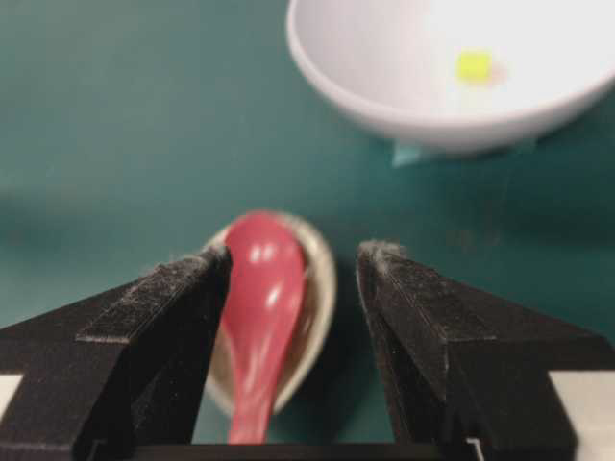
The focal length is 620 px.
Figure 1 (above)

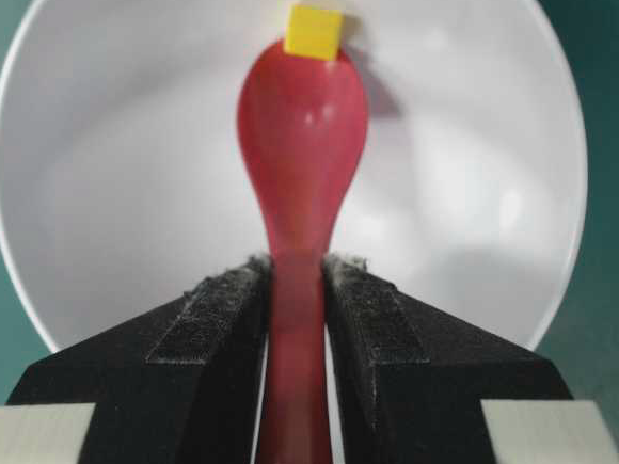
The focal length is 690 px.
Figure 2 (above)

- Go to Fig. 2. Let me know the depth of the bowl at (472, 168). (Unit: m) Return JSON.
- {"result_m": 0.203}
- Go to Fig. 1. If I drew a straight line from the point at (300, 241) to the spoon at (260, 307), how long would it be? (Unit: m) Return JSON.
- {"result_m": 0.034}
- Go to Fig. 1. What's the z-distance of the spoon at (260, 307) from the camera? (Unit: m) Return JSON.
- {"result_m": 0.252}
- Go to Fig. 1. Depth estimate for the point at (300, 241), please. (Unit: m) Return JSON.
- {"result_m": 0.266}
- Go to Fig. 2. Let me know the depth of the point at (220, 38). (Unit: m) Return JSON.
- {"result_m": 0.210}
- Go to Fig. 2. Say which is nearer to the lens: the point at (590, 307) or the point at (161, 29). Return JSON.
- {"result": "point at (161, 29)"}
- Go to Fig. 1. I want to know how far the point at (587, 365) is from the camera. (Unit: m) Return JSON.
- {"result_m": 0.084}
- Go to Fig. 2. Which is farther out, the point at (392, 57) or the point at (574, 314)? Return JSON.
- {"result": "point at (574, 314)"}
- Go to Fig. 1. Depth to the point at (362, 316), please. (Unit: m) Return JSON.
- {"result_m": 0.270}
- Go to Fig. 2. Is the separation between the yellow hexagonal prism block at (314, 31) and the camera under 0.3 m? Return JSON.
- {"result": true}
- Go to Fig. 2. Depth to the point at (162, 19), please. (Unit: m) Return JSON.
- {"result_m": 0.201}
